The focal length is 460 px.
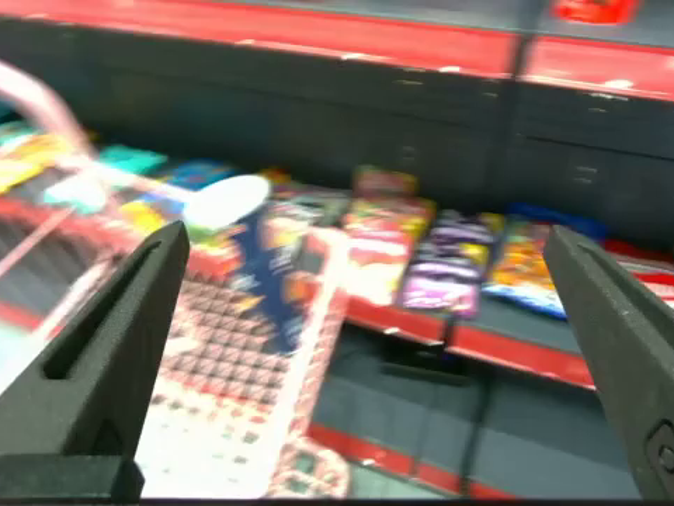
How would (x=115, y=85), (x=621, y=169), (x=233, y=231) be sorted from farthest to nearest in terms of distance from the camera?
(x=115, y=85) > (x=621, y=169) > (x=233, y=231)

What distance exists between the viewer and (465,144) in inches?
32.40

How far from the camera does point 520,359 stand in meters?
0.680

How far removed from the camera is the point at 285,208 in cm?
84.6

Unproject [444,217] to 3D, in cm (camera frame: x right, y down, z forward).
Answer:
(20.0, -6.6, 85.8)

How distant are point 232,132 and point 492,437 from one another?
0.856 metres

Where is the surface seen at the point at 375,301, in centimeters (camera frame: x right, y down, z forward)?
(6.0, 7.8, 72.3)

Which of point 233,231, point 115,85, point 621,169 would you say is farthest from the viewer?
point 115,85

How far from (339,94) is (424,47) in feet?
1.343

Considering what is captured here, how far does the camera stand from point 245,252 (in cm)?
44.8

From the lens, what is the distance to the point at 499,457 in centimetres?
93.6

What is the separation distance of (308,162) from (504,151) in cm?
39.1

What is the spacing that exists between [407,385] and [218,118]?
0.725 meters

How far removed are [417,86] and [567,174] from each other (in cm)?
30.2

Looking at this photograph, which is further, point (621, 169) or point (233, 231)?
point (621, 169)

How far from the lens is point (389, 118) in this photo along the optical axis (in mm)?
841

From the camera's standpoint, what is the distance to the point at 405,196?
92.2cm

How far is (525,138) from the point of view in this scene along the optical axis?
77.8 cm

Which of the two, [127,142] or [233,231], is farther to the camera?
[127,142]

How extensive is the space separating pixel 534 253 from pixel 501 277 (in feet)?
0.266

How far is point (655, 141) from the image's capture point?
71.0 centimetres

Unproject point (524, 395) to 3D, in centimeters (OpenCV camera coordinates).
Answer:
(42.0, 32.1, 102.1)
